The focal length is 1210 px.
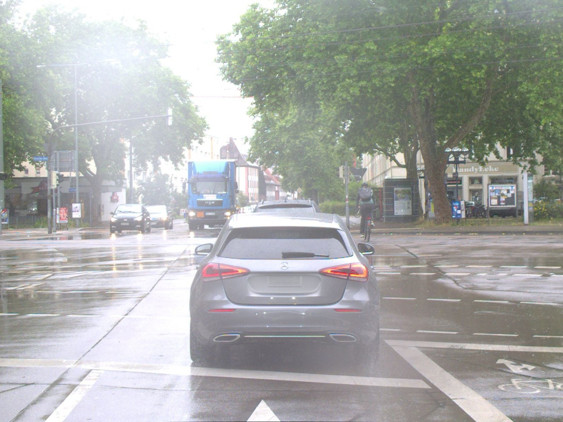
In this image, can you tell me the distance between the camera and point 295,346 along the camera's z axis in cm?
1053

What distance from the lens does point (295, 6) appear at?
59.5 metres

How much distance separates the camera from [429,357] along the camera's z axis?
34.2ft

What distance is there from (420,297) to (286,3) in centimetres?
5134

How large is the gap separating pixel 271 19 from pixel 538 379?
2025 inches

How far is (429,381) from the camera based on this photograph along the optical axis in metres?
10.4

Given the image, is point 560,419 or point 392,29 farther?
point 392,29

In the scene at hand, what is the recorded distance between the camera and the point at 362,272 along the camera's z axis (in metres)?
10.6

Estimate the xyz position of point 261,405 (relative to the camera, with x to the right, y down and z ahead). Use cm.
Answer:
(-17, 167, 1045)

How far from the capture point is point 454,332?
10.4 m

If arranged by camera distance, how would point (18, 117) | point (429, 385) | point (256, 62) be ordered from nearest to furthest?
point (429, 385) < point (256, 62) < point (18, 117)

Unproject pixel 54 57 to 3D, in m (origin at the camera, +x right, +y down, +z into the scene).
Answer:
(-14.94, -10.05, 79.02)

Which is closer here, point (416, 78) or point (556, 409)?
point (556, 409)

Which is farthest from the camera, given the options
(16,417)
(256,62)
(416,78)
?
(416,78)

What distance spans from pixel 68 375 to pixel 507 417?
422cm

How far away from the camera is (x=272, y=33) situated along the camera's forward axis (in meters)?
60.5

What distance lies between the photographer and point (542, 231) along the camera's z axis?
167 feet

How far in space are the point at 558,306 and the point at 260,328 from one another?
8.27 m

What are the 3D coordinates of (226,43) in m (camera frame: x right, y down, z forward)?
(-2.78, -8.35, 60.57)

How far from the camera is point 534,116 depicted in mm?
66147

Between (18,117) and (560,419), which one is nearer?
(560,419)

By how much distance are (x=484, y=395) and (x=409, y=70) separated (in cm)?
4669

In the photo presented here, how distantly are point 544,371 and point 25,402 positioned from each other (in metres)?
4.76
